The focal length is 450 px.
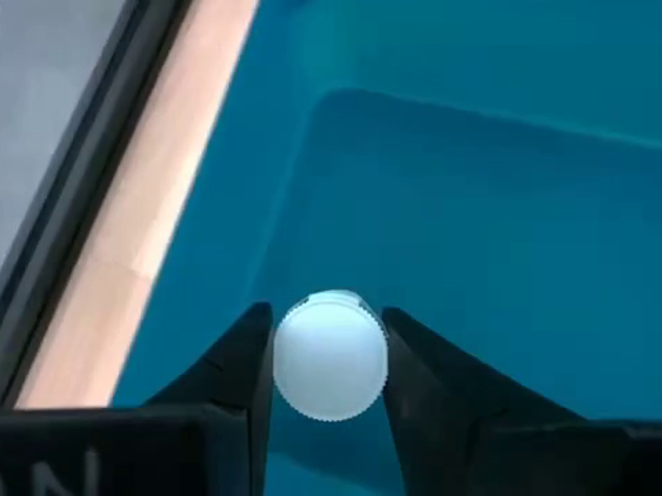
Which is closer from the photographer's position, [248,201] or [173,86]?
[248,201]

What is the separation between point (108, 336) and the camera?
19.6 centimetres

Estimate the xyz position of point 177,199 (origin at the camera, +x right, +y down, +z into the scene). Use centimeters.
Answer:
(-7.4, -2.3, 20.8)

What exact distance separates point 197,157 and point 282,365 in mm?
153

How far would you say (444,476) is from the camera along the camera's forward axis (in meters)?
0.068

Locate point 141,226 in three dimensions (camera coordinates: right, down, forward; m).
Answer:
(-0.091, -0.010, 0.206)

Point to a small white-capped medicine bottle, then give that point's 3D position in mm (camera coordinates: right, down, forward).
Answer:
[330, 357], at (0, 22, 89)

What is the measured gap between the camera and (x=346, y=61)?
19.3 cm

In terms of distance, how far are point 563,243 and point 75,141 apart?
8.65 inches

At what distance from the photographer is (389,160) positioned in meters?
0.203

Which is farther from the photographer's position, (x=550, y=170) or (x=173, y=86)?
(x=173, y=86)

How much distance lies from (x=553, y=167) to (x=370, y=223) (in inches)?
3.15

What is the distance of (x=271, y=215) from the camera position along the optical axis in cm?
19.0

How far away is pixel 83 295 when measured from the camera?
0.660 feet

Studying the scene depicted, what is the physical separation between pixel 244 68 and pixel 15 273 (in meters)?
0.141

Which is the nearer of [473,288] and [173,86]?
[473,288]

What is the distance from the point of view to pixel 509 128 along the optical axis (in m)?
0.202

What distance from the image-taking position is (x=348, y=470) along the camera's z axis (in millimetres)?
174
